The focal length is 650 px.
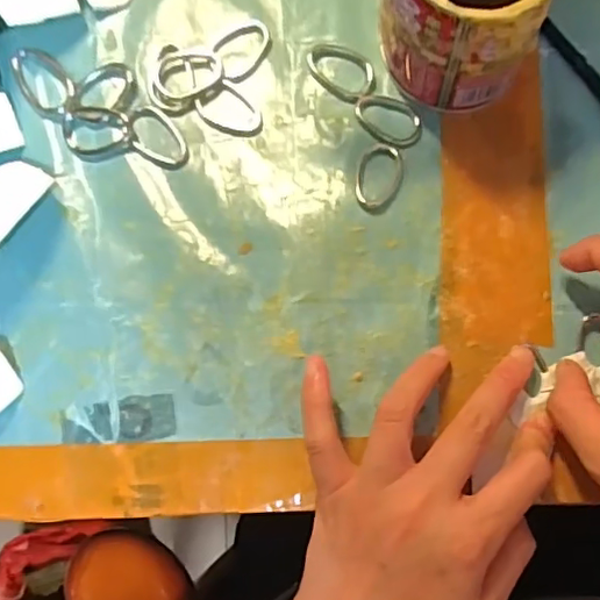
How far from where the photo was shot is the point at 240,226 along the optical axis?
0.308 metres

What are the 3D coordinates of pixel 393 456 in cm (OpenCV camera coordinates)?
(3.7, 6.3, 25.3)

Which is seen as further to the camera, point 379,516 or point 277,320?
point 277,320

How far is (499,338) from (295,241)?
0.100 meters

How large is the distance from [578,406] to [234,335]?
0.152 m

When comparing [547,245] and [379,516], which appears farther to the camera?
[547,245]

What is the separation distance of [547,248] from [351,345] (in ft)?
0.325

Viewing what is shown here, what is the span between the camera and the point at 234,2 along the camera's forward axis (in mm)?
323

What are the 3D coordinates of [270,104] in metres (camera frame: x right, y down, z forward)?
(-0.009, -0.080, 0.316)

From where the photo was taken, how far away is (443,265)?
299mm

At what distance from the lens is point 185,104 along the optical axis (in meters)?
0.318

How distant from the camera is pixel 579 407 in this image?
0.827 feet

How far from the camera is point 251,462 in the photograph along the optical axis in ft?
0.956

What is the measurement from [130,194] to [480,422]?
18.0 cm

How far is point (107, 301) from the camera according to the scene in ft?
1.012

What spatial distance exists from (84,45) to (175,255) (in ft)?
0.301

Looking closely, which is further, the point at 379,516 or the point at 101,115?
the point at 101,115

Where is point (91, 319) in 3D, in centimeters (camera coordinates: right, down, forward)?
(-8.7, 1.2, 30.7)

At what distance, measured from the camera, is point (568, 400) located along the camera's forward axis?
0.258m

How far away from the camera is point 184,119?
1.040ft
